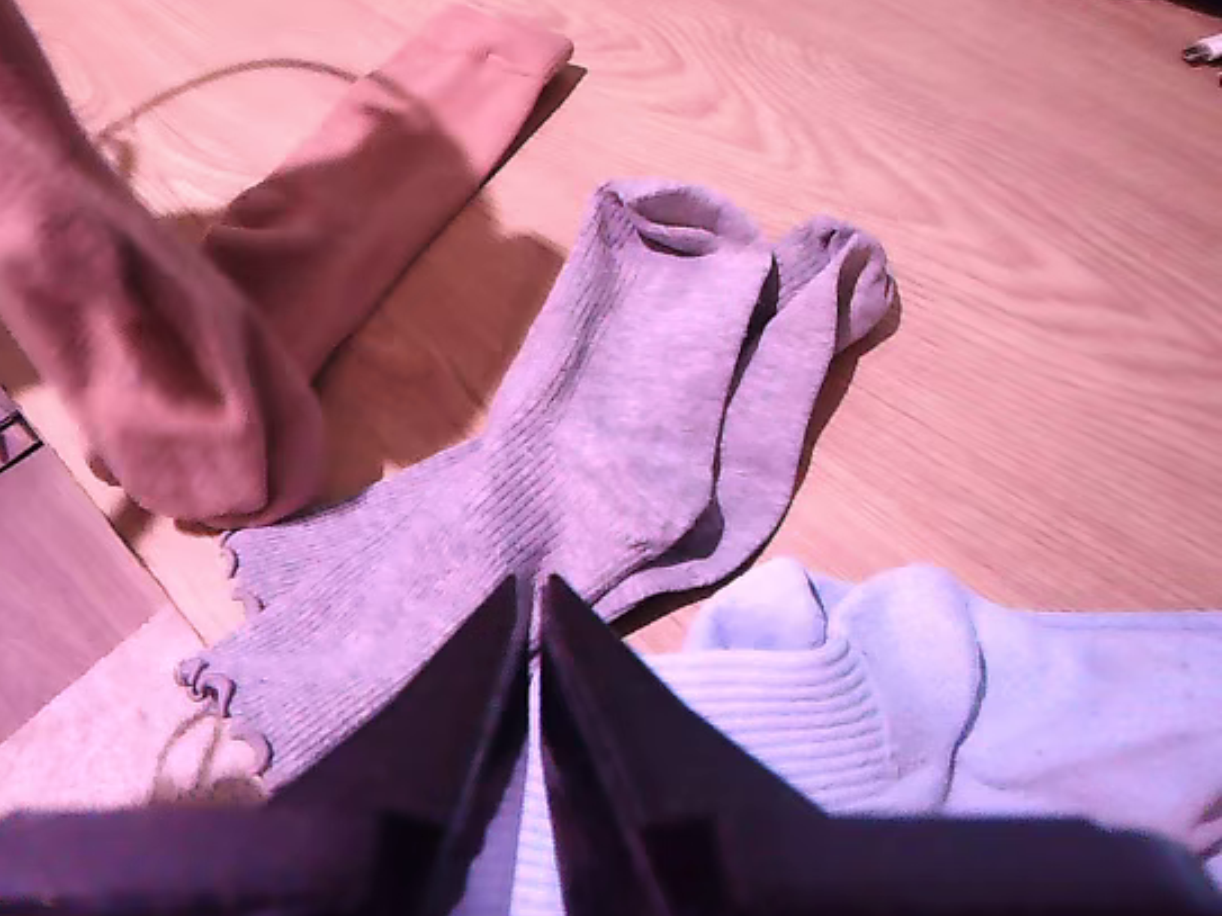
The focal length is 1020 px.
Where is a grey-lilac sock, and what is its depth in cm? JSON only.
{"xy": [583, 478], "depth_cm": 31.1}
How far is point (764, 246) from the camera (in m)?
0.334
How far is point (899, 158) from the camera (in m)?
0.386
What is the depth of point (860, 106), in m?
0.405
